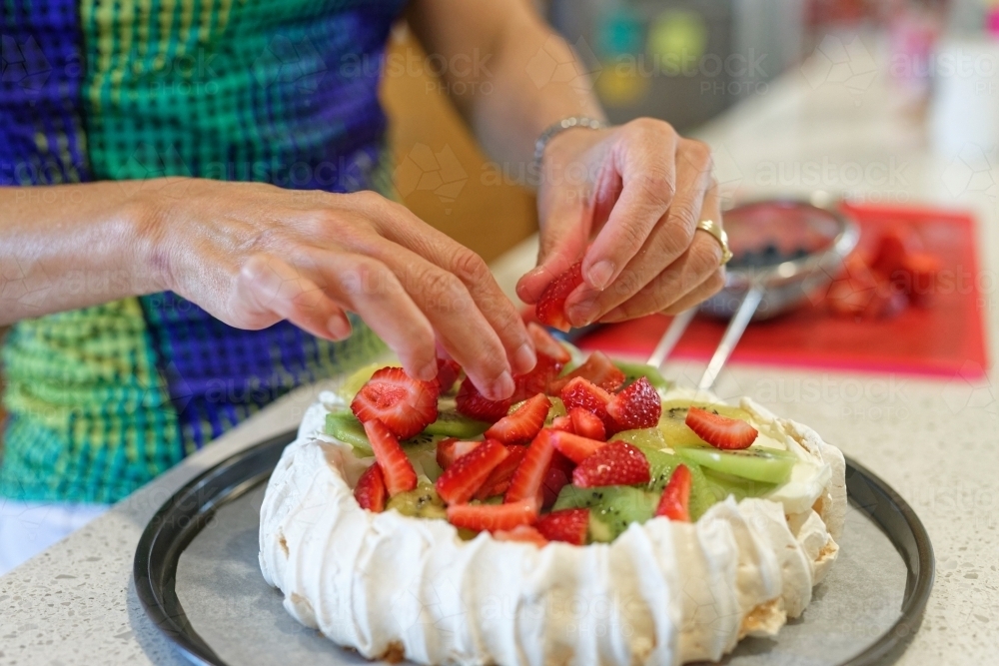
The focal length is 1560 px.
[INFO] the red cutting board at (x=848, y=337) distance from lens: 0.937 meters
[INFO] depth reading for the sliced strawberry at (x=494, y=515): 0.578 meters
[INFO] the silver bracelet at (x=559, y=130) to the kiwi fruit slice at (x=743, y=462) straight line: 0.255 meters
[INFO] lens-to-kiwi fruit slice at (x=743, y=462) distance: 0.596 meters
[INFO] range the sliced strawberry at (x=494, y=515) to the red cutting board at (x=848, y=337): 0.422 meters
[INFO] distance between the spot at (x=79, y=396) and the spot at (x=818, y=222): 0.505 meters
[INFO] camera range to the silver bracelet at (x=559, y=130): 0.791 meters
